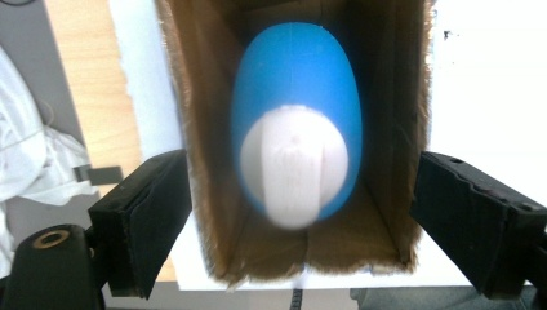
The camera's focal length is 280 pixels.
1. Out of the white cap @ 293,169 and pixel 3,167, which is closer in? Use a full sentence.
Of pixel 3,167 and the white cap @ 293,169, the one nearer the lens is the white cap @ 293,169.
2. Compute the depth of the blue bottle @ 297,109 in camera coordinates. Use a full sentence.
Seen from the camera, the blue bottle @ 297,109 lies at a depth of 3.3 in.
3. Looking at this photo, is pixel 32,203 or pixel 173,208 farther from where the picture was taken? Use a full sentence.
Comparing pixel 173,208 and pixel 32,203, the more distant object is pixel 32,203.
4. How much distance separates the camera from pixel 360,293? Answer in a sentence.
The distance from the camera to pixel 360,293 comes out to 18.0 in.
5. How far is the blue bottle @ 297,109 away from pixel 173,208? Use a full sentence.
The segment joining the blue bottle @ 297,109 and pixel 173,208 has a length of 1.9 in.
